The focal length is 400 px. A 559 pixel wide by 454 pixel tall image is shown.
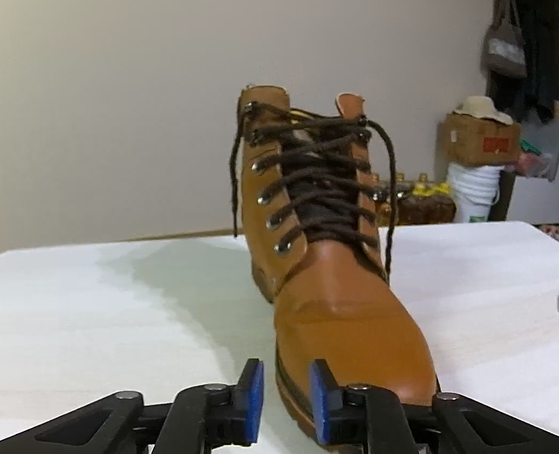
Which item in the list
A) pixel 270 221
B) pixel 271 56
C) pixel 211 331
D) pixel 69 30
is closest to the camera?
pixel 270 221

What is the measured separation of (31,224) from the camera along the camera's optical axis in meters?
1.621

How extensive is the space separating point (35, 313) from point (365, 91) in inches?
70.98

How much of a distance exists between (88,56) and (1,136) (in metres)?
0.512

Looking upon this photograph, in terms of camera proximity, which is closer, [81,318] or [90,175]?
[81,318]

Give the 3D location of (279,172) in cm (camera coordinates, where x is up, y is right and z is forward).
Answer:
(3.6, 0.0, 26.6)

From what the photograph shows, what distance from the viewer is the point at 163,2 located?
4.728ft

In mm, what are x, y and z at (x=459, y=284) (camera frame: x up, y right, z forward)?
(-57, 191, 396)

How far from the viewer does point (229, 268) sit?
420mm

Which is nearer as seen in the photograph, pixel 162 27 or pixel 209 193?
pixel 162 27

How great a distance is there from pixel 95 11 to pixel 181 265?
58.53 inches

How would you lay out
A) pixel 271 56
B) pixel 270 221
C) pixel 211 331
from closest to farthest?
1. pixel 270 221
2. pixel 211 331
3. pixel 271 56

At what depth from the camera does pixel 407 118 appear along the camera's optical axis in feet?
6.457

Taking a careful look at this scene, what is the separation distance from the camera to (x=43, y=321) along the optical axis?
0.325 m

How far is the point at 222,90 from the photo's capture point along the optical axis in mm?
1668

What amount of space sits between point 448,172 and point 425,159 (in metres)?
0.149

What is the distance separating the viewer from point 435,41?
72.12 inches

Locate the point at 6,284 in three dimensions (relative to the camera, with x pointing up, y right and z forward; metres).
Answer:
(-0.056, -0.304, 0.374)

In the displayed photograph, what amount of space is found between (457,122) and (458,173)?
267 millimetres

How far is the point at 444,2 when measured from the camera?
5.748ft

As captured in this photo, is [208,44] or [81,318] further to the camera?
[208,44]

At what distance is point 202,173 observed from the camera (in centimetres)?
179.4

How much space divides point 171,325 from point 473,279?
31.4cm
